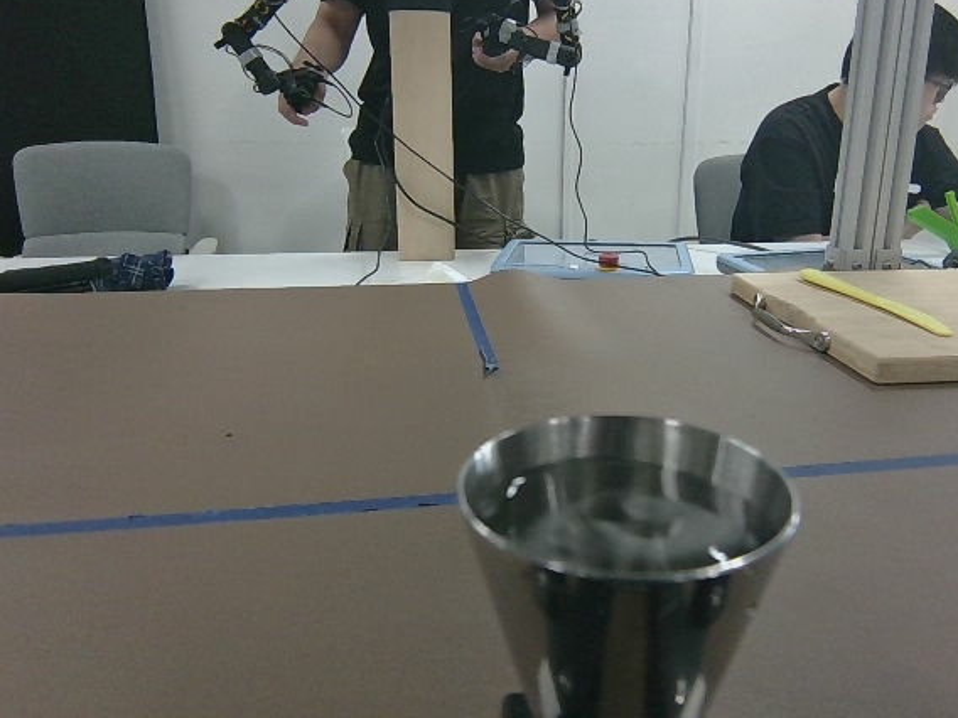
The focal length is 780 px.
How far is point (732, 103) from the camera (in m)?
2.70
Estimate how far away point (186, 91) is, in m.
2.38
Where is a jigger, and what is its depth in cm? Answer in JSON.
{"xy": [631, 536], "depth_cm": 19.4}
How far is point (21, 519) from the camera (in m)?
0.32
